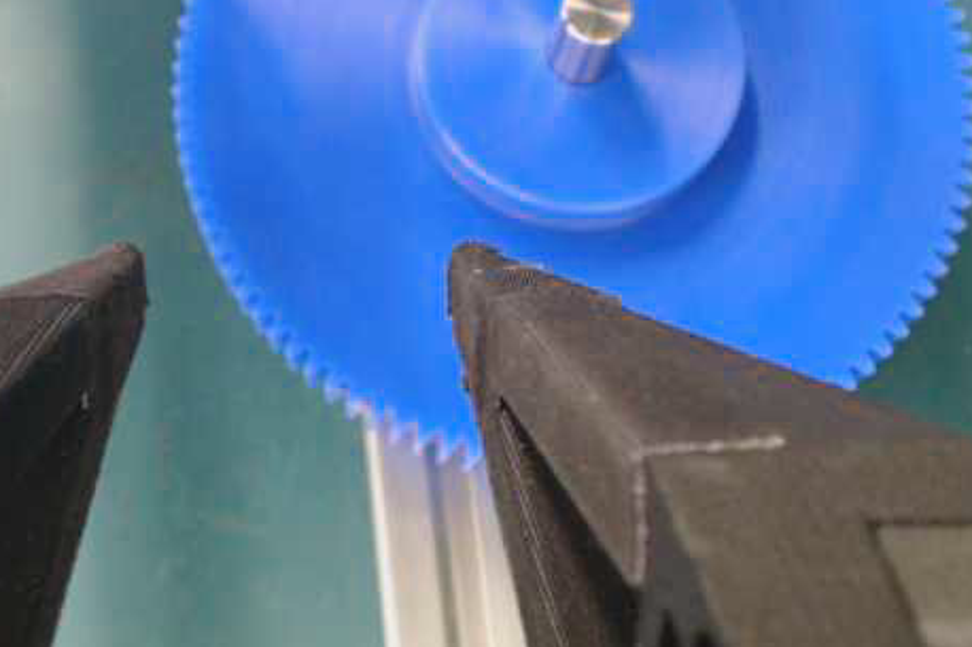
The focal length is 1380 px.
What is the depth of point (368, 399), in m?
0.248
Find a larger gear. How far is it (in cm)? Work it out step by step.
Position in the image: (762, 181)
Edge pixels: (180, 140), (961, 23)
Size in the image = √((961 − 180)² + (140 − 23)²) = 790 px
Actual size ≈ 15.2 cm
Distance = focal length × actual size / size in the image = 1380 × 15.2 / 790 = 26.6 cm
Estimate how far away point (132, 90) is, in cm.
32.3
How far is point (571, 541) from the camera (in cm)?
12.2
